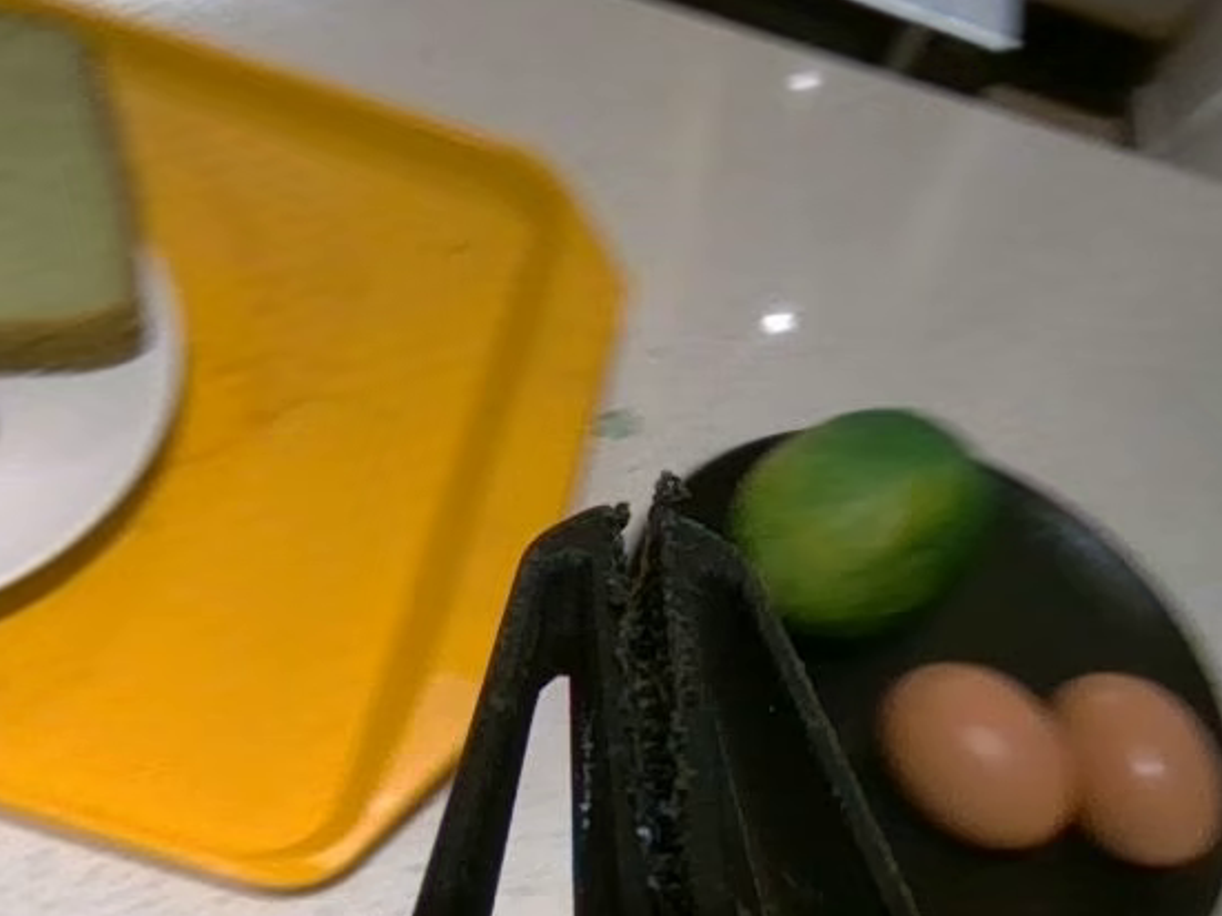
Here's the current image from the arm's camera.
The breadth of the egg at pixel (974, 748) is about 45 mm.
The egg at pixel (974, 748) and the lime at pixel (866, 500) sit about 75 mm from each other.
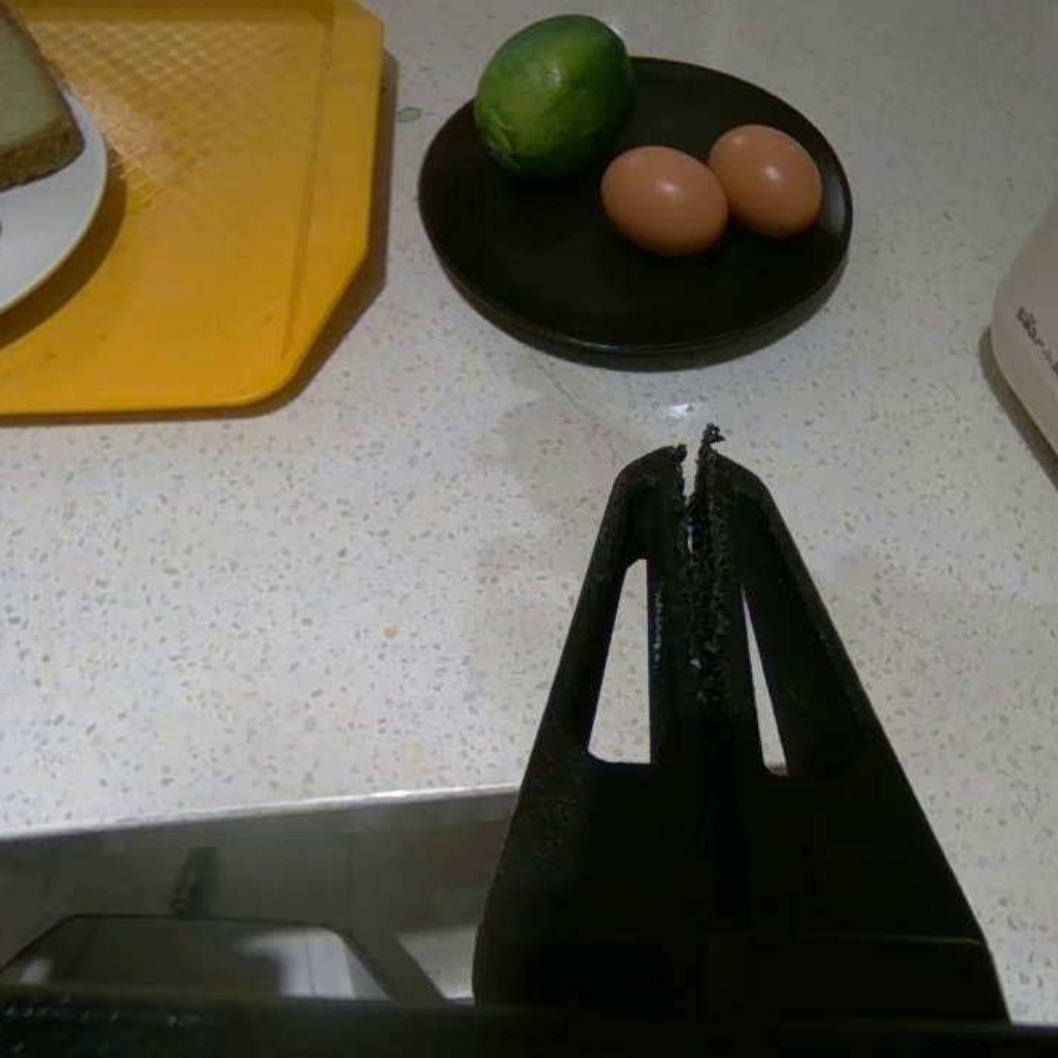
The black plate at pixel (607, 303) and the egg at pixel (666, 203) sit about 49 mm from each other.
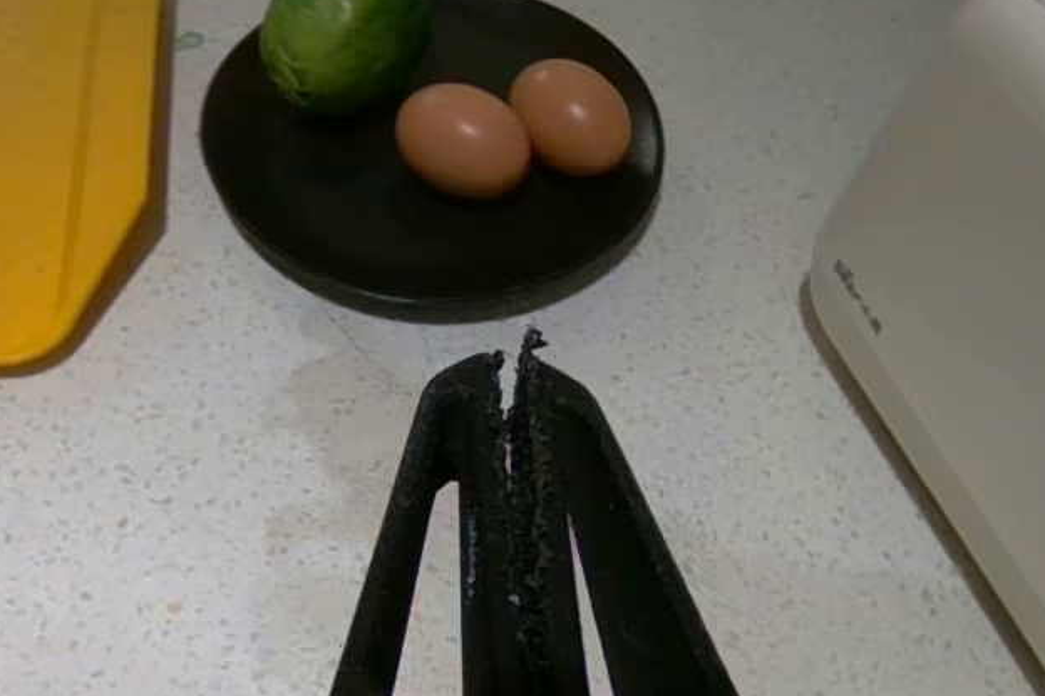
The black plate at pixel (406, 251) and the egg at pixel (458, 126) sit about 55 mm from each other.
